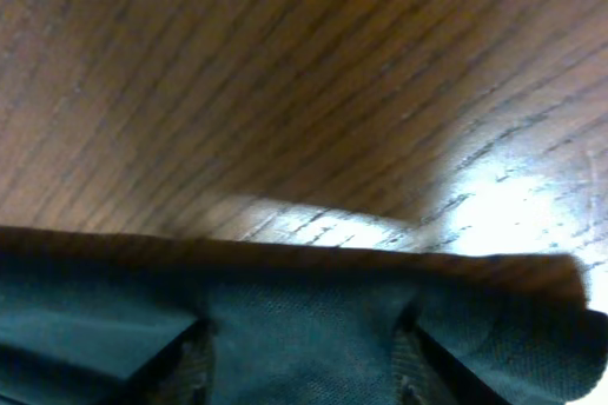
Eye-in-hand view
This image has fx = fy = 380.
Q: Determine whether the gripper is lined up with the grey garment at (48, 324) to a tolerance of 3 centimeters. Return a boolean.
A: false
